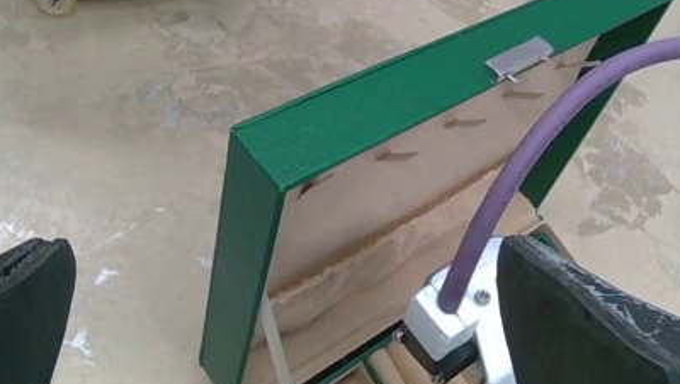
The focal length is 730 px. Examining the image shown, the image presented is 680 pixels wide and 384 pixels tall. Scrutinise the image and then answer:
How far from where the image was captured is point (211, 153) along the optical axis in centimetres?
46.6

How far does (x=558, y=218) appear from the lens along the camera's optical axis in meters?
0.543

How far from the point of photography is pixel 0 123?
0.426 m

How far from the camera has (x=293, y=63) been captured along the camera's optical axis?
51.9cm

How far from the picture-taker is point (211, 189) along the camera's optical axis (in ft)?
1.493

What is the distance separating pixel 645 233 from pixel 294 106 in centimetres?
41.7

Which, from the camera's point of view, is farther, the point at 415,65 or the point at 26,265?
the point at 415,65

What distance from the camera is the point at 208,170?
0.461m

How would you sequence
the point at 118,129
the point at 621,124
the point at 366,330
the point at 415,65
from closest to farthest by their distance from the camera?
the point at 415,65 < the point at 366,330 < the point at 118,129 < the point at 621,124

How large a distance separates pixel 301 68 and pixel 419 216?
7.20 inches

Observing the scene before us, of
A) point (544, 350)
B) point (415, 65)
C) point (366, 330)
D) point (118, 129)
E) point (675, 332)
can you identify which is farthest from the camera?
point (118, 129)

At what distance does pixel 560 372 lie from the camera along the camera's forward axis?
115 millimetres

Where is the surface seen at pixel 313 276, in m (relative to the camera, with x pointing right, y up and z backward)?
(-0.013, -0.039, -0.346)

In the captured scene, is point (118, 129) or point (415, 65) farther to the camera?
point (118, 129)

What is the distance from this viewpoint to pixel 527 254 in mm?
133

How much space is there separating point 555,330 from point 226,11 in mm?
445

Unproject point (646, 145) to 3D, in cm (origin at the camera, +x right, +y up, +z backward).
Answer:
(25.4, 3.9, -61.0)

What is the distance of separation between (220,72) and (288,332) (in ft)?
0.674

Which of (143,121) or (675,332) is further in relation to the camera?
(143,121)

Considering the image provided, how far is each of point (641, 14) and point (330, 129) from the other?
0.554 ft

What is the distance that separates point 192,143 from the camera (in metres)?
0.465

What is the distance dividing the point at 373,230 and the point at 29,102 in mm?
232

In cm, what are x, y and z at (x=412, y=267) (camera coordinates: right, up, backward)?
(3.9, -4.1, -40.8)
